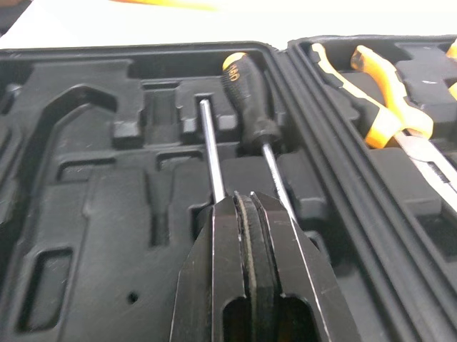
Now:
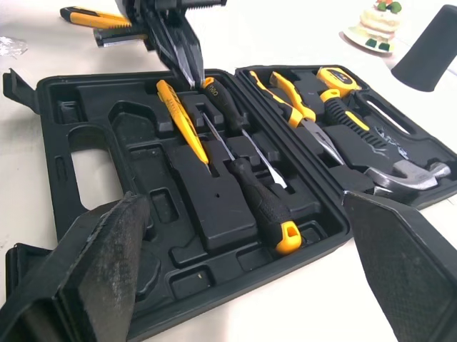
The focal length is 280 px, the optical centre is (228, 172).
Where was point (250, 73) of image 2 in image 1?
[314, 46]
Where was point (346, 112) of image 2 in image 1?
out of view
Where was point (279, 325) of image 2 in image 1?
out of view
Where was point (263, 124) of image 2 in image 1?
[307, 137]
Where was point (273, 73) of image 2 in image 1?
[357, 47]
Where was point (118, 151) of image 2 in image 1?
[1, 169]
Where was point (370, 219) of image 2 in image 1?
on the gripper
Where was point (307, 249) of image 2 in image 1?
out of view
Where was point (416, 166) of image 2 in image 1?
out of view
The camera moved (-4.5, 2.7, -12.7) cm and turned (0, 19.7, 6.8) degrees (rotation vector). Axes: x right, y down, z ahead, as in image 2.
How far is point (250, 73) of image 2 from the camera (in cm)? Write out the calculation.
In image 1: (314, 46)
Lens distortion: small
With the camera's turn undone = (314, 46) rotated by (0, -19.7, -6.8) degrees = (201, 47)
Parallax in x = 201 - 250 = -49 px
Pixels from centre = 201 - 228 = -27 px
Depth = (focal length * move right - pixels from centre * move ahead) / parallax = (280 * (-4.5) - (-27) * (-12.7)) / (-49) = (-1260 - 342.9) / (-49) = -1602.9 / (-49) = 32.7 cm
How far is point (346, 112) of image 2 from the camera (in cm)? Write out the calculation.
In image 1: out of view, so can't triangulate
Depth ≈ 31.1 cm
